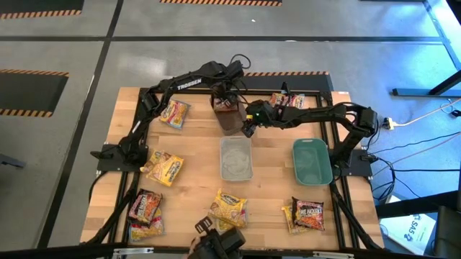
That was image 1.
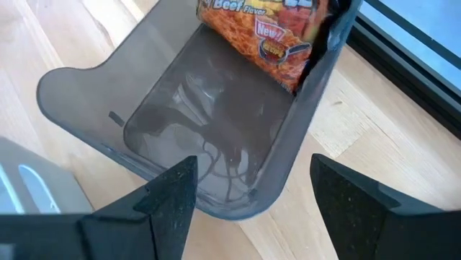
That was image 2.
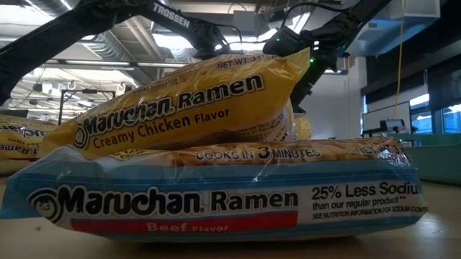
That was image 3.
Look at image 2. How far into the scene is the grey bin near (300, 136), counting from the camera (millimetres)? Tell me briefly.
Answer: 195 mm from the camera.
